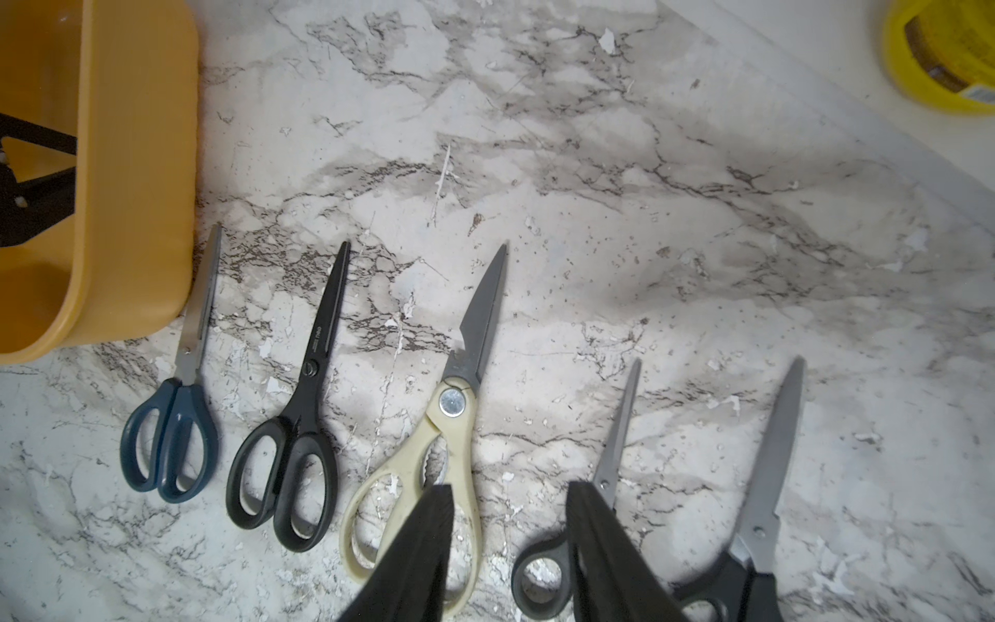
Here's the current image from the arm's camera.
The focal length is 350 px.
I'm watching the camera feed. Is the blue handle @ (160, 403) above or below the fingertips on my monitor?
above
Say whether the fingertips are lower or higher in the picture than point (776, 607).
higher
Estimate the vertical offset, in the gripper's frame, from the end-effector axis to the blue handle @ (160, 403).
down by 0.064 metres
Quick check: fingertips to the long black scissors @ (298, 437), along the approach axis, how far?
0.092 metres
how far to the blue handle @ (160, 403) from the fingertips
0.256 metres
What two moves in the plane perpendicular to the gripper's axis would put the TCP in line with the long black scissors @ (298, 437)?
left by 0.122 metres, down by 0.070 metres
